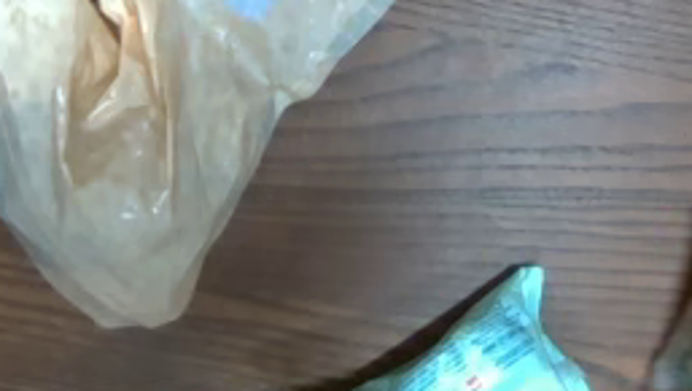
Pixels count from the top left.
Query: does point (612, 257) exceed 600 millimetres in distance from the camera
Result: No.
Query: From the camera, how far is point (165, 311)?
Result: Around 359 millimetres.
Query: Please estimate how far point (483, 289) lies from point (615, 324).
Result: Around 61 millimetres.
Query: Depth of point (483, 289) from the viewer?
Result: Around 377 millimetres.
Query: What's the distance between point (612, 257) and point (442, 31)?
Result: Around 122 millimetres.
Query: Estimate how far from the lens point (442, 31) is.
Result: Around 367 millimetres.
